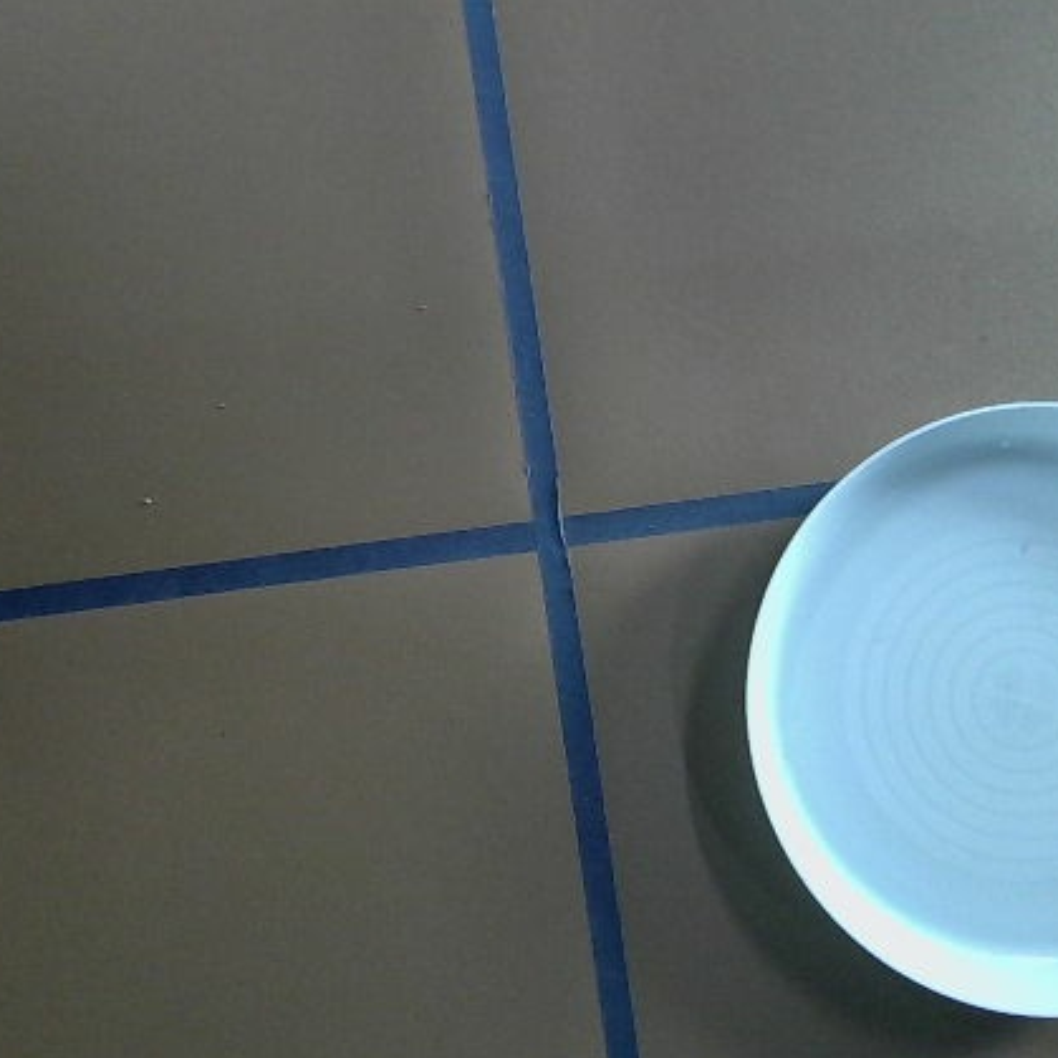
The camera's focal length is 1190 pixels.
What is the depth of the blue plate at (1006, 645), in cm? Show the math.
Actual size ~ 17.9 cm
Edge pixels: (1001, 407), (1001, 1011)
Size in the image = 1011 - 407 = 604 px
Distance = focal length * actual size / size in the image = 1190 * 17.9 / 604 = 35.3 cm
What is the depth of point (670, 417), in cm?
38.2
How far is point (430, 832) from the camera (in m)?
0.368
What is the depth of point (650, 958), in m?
0.367
